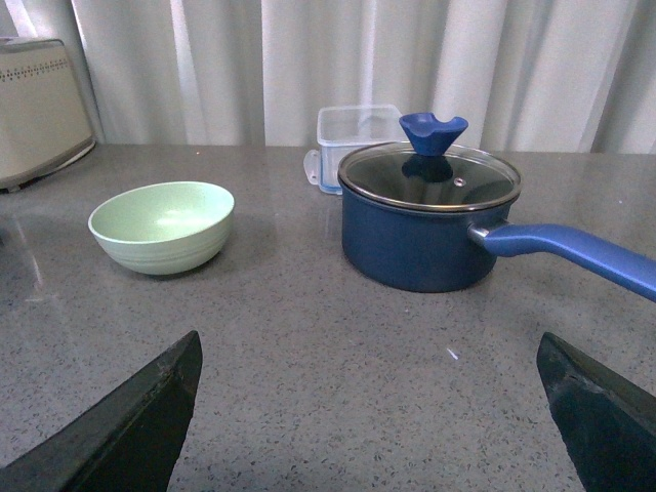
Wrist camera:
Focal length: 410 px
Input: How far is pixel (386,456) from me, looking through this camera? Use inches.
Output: About 9.4 inches.
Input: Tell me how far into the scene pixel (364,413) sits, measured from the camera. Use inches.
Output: 10.4 inches or so.
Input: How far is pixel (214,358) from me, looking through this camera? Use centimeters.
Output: 30.6 centimeters.
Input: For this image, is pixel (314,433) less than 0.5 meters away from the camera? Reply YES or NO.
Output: YES
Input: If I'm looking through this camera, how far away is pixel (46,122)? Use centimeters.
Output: About 63.1 centimeters from the camera.
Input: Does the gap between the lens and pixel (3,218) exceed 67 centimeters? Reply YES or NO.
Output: NO
